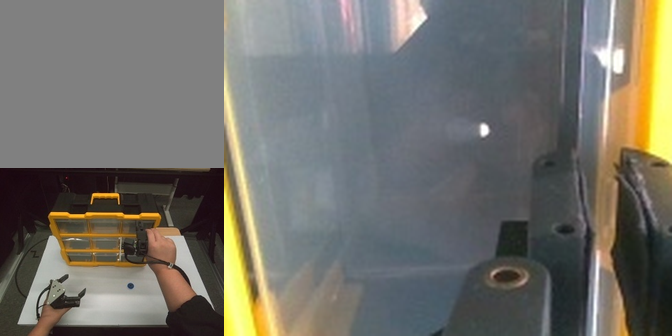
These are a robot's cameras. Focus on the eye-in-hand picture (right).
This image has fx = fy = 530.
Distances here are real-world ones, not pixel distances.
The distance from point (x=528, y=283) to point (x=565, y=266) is 11 mm.
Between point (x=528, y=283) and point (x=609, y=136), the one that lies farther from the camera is point (x=609, y=136).
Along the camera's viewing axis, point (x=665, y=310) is 76 mm out.
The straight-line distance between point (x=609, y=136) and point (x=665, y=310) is 35 mm.
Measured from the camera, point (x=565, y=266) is 80 mm away.
